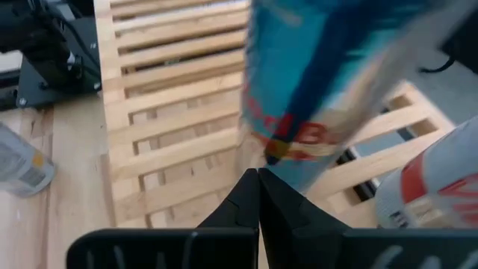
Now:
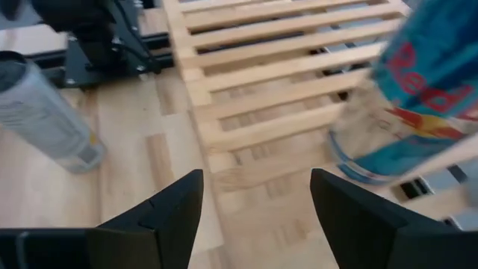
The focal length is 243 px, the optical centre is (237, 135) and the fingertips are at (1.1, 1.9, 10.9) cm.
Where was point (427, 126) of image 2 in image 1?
[281, 149]
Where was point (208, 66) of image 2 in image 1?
[133, 86]
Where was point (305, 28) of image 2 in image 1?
[232, 45]
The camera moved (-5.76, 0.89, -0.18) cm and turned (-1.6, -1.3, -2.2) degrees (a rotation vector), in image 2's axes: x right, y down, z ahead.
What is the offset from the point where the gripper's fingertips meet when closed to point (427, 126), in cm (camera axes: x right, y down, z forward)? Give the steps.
Same point in image 1: (281, 149)
Lens distortion: small
Corrected for the turn = (281, 149) rotated by (1.6, 1.3, 2.2) degrees = (286, 144)
Shift in x = 286 − 427 = -141 px
Pixels from centre = 286 − 237 = 49 px
Depth = (focal length × move right − pixels from centre × move ahead) ÷ shift = (243 × (-5.76) − 49 × (-0.18)) ÷ (-141) = (-1399.68 − (-8.82)) ÷ (-141) = -1390.86 ÷ (-141) = 9.9 cm
Right of the camera = (x − centre x) × depth ÷ focal length = (427 − 237) × 9.9 ÷ 243 = 7.7 cm
Down from the camera = (y − centre y) × depth ÷ focal length = (126 − 135) × 9.9 ÷ 243 = -0.4 cm
Offset = (right, down, depth) − fingertips = (7.7, -0.4, 9.9) − (1.1, 1.9, 10.9) = (6.6, -2.3, -1.0) cm
Between the fingers? no
